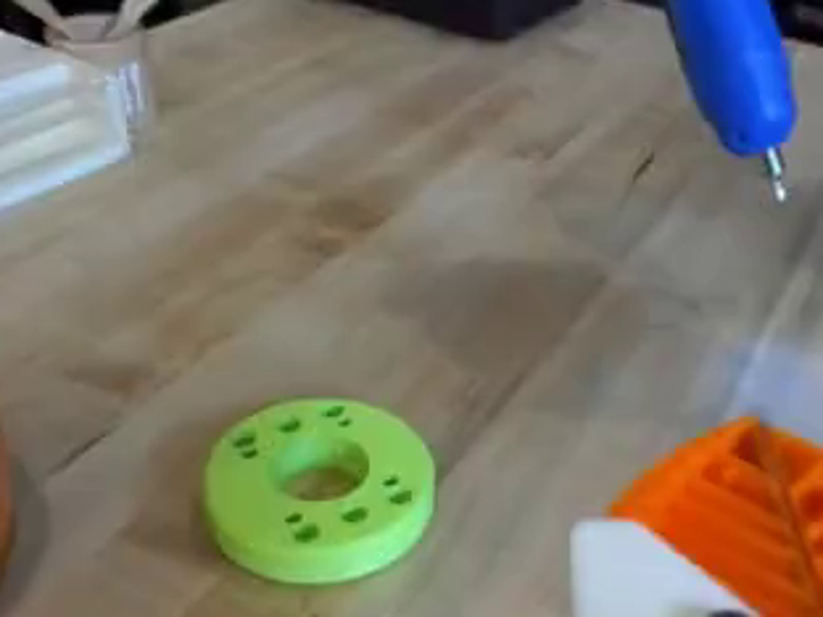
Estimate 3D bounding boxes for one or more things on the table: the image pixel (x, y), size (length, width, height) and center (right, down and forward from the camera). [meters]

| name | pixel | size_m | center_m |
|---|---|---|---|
| lime green plastic ring | [307, 489] | [0.084, 0.081, 0.022] | [-0.035, 0.073, 0.371] |

